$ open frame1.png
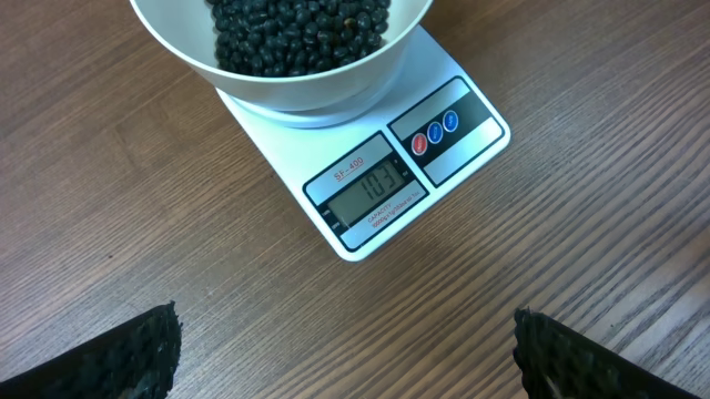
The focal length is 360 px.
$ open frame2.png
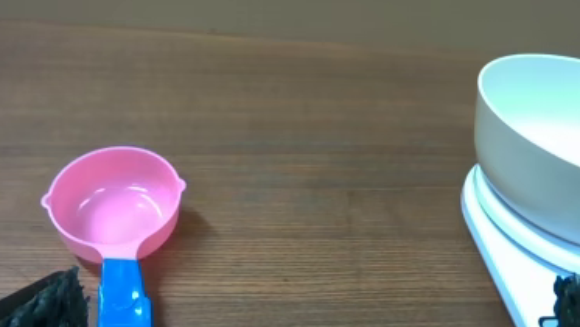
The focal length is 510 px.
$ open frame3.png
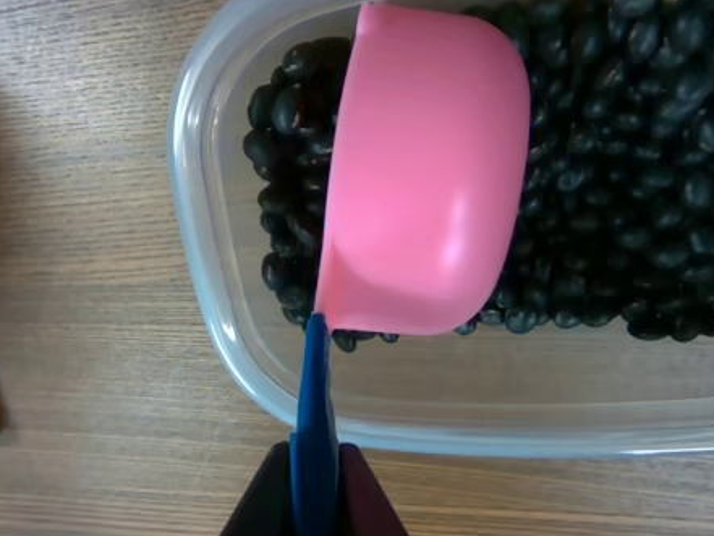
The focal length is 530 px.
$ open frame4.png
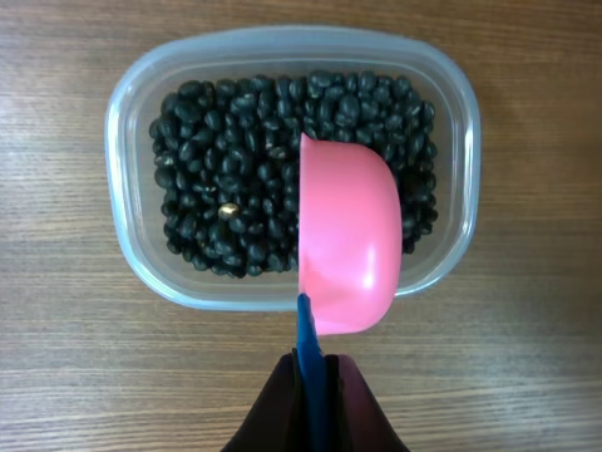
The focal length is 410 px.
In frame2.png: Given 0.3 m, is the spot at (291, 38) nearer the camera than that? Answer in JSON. {"answer": false}
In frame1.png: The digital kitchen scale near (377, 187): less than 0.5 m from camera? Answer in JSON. {"answer": true}
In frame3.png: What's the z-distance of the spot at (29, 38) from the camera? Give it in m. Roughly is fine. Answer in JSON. {"answer_m": 0.18}
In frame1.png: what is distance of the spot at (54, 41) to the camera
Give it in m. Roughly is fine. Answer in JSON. {"answer_m": 0.29}
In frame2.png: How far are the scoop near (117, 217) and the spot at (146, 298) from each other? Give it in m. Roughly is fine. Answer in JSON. {"answer_m": 0.08}
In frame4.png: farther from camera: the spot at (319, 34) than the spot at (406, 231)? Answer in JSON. {"answer": false}
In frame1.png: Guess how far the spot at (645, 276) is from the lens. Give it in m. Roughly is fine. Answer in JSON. {"answer_m": 0.25}
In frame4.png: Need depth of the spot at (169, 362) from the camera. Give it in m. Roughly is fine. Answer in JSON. {"answer_m": 0.27}
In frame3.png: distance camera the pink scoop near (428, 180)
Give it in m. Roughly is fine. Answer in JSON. {"answer_m": 0.11}
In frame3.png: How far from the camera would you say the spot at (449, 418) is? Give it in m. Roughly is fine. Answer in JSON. {"answer_m": 0.22}
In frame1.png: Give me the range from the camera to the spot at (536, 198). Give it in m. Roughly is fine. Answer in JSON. {"answer_m": 0.26}
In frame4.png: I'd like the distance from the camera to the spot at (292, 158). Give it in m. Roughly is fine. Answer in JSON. {"answer_m": 0.20}
